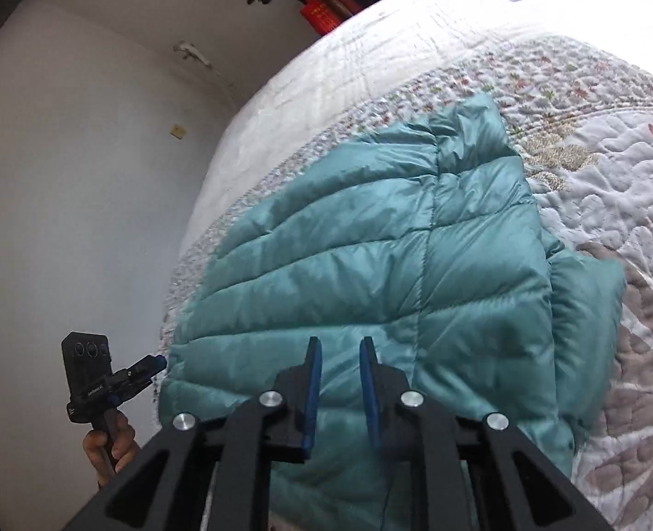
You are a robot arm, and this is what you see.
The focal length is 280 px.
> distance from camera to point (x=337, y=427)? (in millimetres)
137 millimeters
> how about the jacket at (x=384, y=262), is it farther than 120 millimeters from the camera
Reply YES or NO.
YES
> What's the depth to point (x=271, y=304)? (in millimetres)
219 millimeters
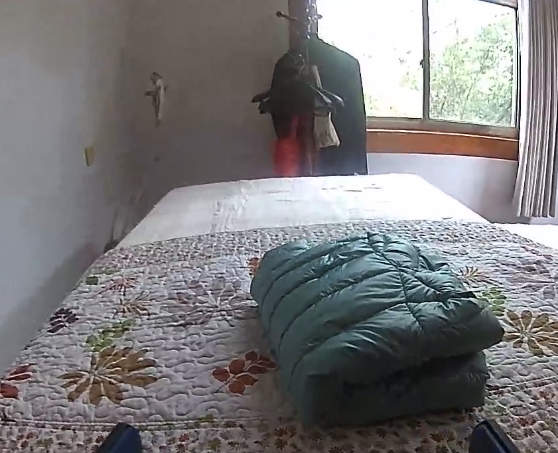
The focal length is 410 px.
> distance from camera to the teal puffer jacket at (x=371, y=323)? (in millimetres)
320 millimeters
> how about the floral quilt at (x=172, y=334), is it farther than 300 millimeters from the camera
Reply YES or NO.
YES
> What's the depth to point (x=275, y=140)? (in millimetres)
2272 millimeters
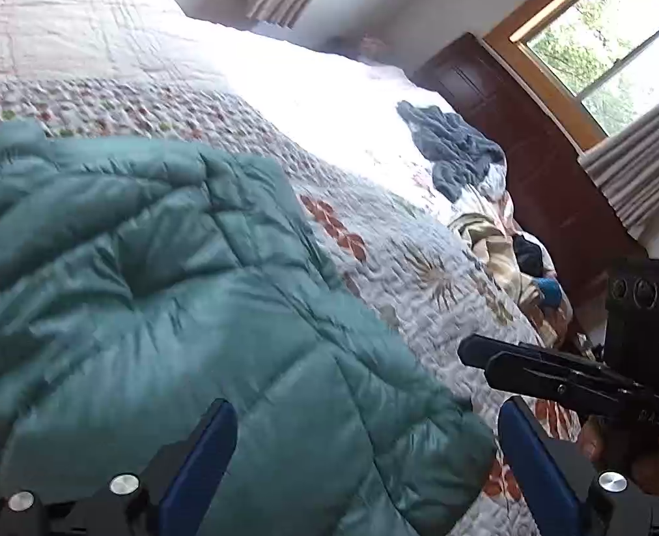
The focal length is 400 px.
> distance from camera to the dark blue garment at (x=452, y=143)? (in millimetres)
1828 millimeters
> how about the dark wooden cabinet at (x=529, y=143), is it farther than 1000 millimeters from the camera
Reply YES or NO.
YES
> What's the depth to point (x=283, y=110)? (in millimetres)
1250 millimeters
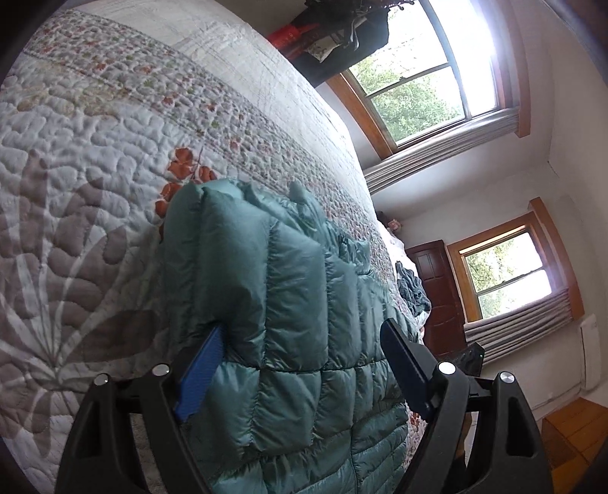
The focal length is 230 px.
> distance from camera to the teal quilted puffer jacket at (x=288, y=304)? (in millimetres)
135 millimeters
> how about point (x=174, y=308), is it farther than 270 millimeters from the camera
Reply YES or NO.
NO
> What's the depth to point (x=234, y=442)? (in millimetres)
91 millimeters
